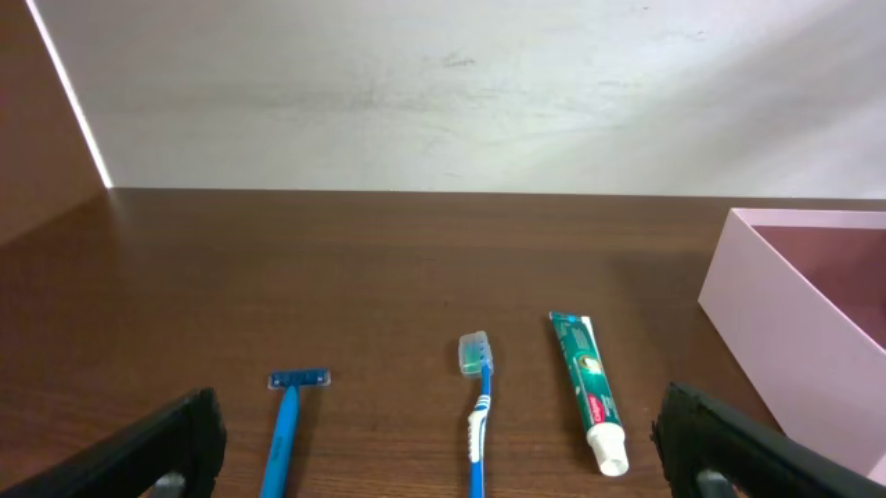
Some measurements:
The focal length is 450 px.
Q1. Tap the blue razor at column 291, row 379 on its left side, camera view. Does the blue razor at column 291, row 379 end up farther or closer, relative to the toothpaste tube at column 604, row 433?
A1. closer

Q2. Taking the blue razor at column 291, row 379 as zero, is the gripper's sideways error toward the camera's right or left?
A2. right

